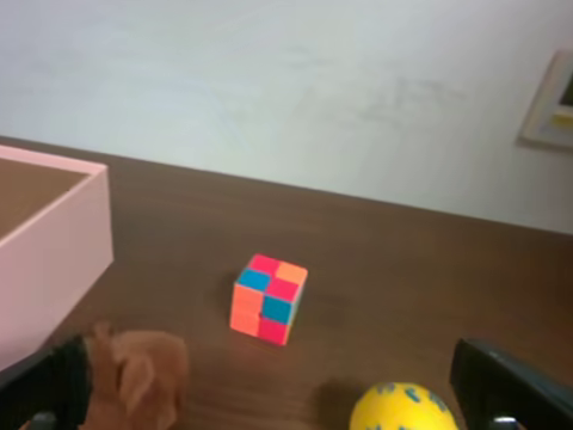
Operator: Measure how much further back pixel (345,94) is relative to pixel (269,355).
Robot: About 9.3 in.
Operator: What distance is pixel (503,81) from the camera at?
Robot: About 20.7 in.
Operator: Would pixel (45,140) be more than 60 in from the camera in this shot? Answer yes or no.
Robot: No.
